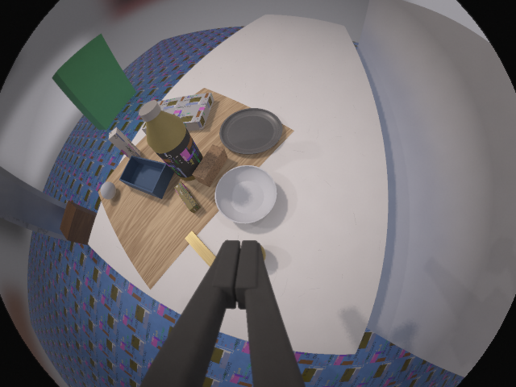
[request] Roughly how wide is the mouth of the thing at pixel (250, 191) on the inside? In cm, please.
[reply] approximately 10cm
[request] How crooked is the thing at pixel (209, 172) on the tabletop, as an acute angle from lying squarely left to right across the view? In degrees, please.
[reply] approximately 64 deg
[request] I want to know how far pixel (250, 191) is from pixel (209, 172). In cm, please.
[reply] approximately 8cm
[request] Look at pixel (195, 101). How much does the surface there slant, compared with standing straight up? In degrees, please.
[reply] approximately 90 deg
